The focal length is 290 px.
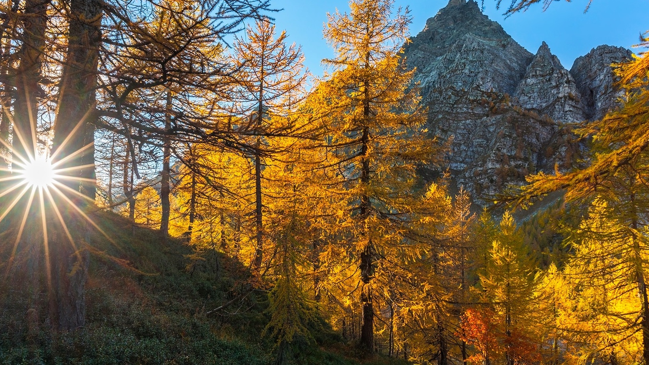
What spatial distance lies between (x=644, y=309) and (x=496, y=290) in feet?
29.9

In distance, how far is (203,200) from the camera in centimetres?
1299

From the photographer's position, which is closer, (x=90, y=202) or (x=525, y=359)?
(x=90, y=202)

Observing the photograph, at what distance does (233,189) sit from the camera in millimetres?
14226

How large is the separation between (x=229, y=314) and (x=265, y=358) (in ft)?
5.22

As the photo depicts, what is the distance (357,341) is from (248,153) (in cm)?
1101

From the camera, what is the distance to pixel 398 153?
10.3 meters

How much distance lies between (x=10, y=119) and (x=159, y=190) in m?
11.4

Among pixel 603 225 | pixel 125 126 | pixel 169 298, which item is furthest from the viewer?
pixel 603 225

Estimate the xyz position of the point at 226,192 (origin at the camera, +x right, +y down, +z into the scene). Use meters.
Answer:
(-1.92, 0.18, 5.51)

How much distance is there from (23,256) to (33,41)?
4.26m

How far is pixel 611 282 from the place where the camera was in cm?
1138

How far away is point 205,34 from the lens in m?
3.40

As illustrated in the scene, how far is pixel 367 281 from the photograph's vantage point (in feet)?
34.3

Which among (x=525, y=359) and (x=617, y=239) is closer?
(x=617, y=239)

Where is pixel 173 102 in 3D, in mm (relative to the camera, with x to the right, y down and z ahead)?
(-2999, -1591, 5544)

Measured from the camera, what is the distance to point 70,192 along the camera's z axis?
4.18 metres

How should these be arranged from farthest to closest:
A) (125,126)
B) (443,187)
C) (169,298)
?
(443,187), (169,298), (125,126)

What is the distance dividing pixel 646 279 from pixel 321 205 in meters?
11.3

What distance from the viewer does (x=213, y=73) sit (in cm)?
356

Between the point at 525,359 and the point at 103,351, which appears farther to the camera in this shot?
the point at 525,359

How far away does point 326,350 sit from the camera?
1041 centimetres

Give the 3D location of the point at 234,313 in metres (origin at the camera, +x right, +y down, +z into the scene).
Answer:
(-2.59, 3.72, 8.21)
